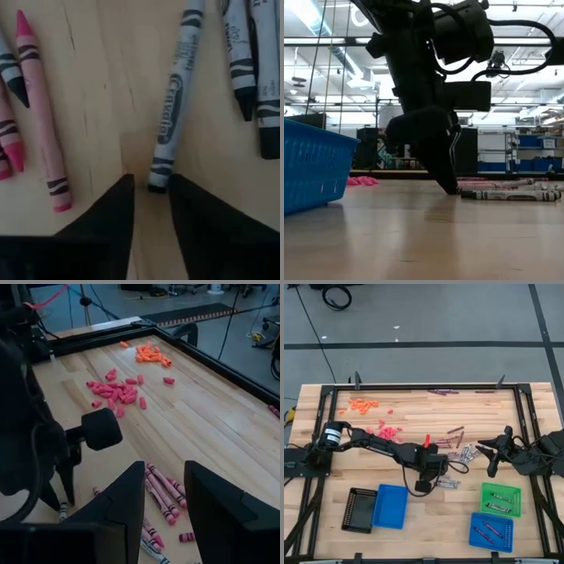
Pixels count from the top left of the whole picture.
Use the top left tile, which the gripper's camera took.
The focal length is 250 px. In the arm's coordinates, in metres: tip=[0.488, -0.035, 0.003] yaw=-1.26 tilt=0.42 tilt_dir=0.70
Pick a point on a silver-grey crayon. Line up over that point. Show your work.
Silver-grey crayon: pixel (170, 117)
Going straight down, the gripper lands at: (157, 186)
Error right in the picture ~ 0.006 m
Error up in the picture ~ 0.029 m
Picture right, in the arm's axes = (cos(yaw), sin(yaw)) = (cos(-1.26), sin(-1.26)) = (0.306, -0.952)
Picture up, in the arm's axes = (-sin(yaw), cos(yaw)) = (0.952, 0.306)
Move = error right * picture right + error up * picture up = 0.006 * (0.306, -0.952) + 0.029 * (0.952, 0.306) = (0.029, 0.003) m
Target = tip + move = (0.488, -0.035) + (0.029, 0.003) = (0.517, -0.032) m
Length of the move = sqrt(0.029**2 + 0.003**2) = 0.029 m
Already lined up (within 0.02 m)? 0.029 >= 0.02, so no
